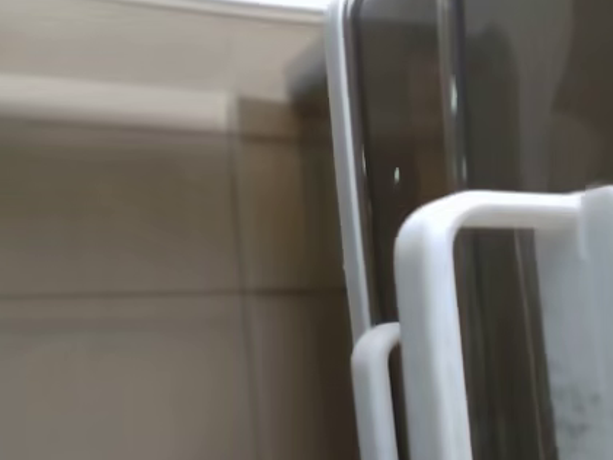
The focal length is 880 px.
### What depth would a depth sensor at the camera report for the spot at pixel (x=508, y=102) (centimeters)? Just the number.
23.6

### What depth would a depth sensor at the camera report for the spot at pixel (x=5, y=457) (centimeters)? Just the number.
31.6

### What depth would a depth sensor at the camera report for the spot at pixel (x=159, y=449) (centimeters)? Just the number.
33.9

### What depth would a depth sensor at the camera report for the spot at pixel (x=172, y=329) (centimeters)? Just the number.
34.6

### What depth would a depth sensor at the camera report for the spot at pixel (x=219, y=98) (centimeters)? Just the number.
36.1

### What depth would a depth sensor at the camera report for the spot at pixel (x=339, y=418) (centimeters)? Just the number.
37.1

